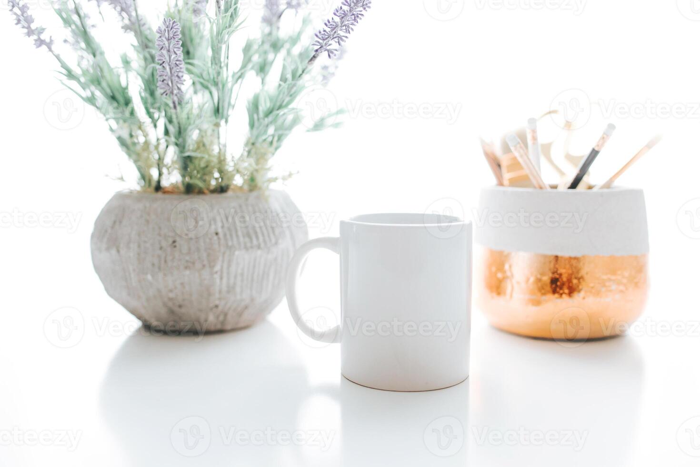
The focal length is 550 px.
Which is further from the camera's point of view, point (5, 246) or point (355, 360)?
point (5, 246)

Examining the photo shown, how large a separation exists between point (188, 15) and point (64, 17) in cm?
13

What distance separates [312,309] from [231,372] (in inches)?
8.9

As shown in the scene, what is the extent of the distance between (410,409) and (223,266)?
25 centimetres

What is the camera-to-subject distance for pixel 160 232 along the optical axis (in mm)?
561

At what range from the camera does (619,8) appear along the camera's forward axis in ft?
2.81

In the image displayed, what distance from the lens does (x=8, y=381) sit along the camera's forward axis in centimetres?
50

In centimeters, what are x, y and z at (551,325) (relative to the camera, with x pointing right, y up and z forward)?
(21, -10, 58)

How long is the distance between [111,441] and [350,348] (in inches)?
7.8

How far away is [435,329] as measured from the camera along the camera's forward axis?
1.48 feet

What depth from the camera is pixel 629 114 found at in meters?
0.84

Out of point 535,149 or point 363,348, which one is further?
point 535,149

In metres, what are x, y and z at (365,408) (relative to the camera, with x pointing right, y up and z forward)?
(0.01, -0.14, 0.43)

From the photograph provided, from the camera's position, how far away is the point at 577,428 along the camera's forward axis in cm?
40

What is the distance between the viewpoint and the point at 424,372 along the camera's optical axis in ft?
1.50

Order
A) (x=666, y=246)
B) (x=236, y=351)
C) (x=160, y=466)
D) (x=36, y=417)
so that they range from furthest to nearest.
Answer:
(x=666, y=246)
(x=236, y=351)
(x=36, y=417)
(x=160, y=466)

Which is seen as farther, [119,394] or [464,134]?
[464,134]

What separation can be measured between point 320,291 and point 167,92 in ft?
1.32

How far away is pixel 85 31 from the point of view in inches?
22.3

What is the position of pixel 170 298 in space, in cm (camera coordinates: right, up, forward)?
(-19, -7, 57)

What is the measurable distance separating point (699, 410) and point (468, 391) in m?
0.18

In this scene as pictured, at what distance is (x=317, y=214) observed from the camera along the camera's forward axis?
32.6 inches

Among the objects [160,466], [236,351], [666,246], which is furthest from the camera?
[666,246]
